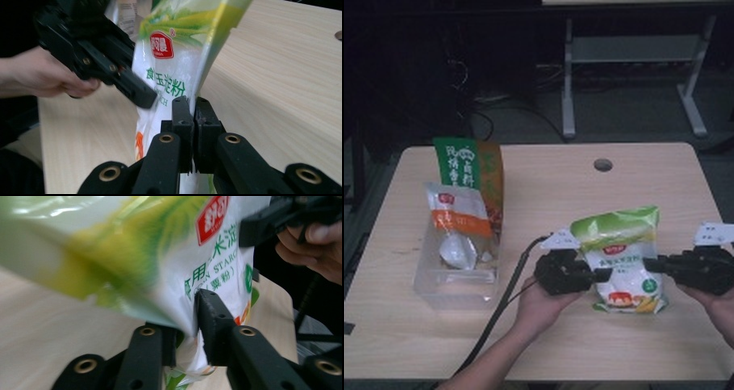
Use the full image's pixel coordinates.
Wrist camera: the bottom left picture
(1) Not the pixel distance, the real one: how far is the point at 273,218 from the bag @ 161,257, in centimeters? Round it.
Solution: 10cm
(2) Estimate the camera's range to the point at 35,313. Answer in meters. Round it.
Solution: 0.16m
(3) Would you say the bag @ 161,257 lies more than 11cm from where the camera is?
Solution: No
